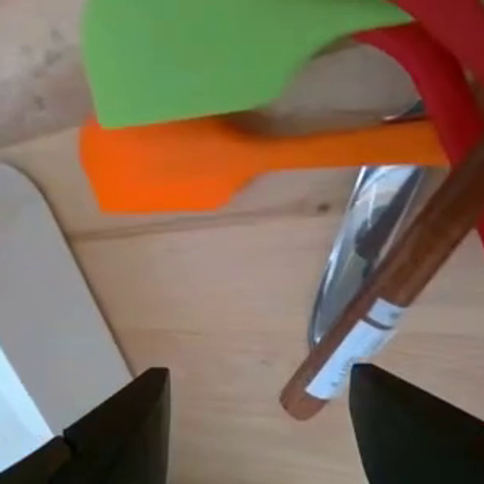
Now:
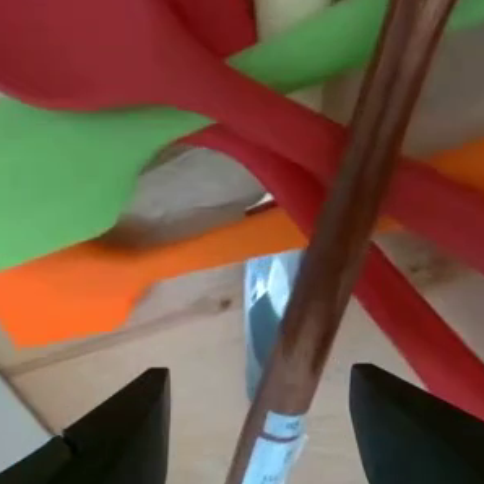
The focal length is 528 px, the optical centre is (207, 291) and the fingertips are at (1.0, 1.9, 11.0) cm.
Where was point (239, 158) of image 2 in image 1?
[407, 66]
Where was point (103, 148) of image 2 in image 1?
[287, 23]
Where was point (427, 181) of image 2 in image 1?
out of view
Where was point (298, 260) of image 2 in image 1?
[414, 178]
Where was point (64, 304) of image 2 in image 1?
[168, 176]
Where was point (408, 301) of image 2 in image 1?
out of view
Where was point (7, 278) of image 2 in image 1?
[121, 137]
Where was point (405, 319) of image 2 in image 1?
out of view
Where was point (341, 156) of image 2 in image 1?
out of view
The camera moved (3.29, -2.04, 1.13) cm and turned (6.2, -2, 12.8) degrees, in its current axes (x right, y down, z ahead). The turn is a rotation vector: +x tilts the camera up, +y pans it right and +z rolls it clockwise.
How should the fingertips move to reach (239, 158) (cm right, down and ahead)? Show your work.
In image 1: (407, 66)
Lens distortion: small
Corrected for the turn = (407, 66) rotated by (-6.2, 2, -12.8) degrees = (372, 89)
Disparity in x = 372 - 239 = 133 px
Pixels from centre = 372 - 207 = 165 px
Depth = (focal length * move right - pixels from centre * move ahead) / disparity = (528 * 3.29 - 165 * 1.13) / 133 = (1737.12 - 186.45) / 133 = 1550.67 / 133 = 11.7 cm
Right of the camera = (x - centre x) * depth / focal length = (239 - 207) * 11.7 / 528 = 0.7 cm
Down from the camera = (y - centre y) * depth / focal length = (158 - 291) * 11.7 / 528 = -2.9 cm
Offset = (right, down, depth) - fingertips = (0.7, -2.9, 11.7) - (1.0, 1.9, 11.0) = (-0.3, -4.8, 0.7) cm
Would closing now pinch that exact spot? no
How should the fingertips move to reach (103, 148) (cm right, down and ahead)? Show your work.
In image 1: (287, 23)
Lens distortion: small
Corrected for the turn = (287, 23) rotated by (-6.2, 2, -12.8) degrees = (249, 78)
Disparity in x = 249 - 103 = 146 px
Pixels from centre = 249 - 207 = 42 px
Depth = (focal length * move right - pixels from centre * move ahead) / disparity = (528 * 3.29 - 42 * 1.13) / 146 = (1737.12 - 47.46) / 146 = 1689.66 / 146 = 11.6 cm
Right of the camera = (x - centre x) * depth / focal length = (103 - 207) * 11.6 / 528 = -2.3 cm
Down from the camera = (y - centre y) * depth / focal length = (148 - 291) * 11.6 / 528 = -3.1 cm
Offset = (right, down, depth) - fingertips = (-2.3, -3.1, 11.6) - (1.0, 1.9, 11.0) = (-3.3, -5.0, 0.6) cm
Would closing now pinch that exact spot? no
